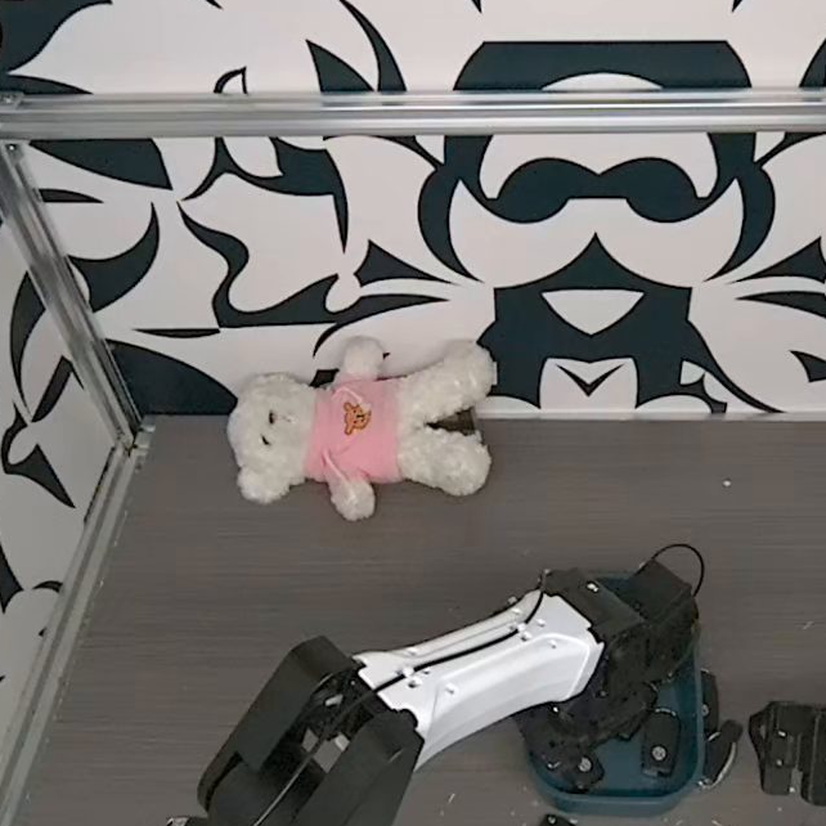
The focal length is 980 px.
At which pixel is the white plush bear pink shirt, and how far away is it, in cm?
(354, 432), 110.3 cm
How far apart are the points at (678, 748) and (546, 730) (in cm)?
16.7
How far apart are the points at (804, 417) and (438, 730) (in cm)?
85.6
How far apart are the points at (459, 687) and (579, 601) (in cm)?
14.5
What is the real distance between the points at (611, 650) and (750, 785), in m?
0.347
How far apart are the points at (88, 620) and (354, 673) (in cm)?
63.9
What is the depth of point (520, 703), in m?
0.605
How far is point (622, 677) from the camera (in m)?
0.681
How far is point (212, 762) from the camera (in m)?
0.536
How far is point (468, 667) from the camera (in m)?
0.575
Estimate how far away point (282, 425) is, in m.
1.080
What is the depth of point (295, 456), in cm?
109.9
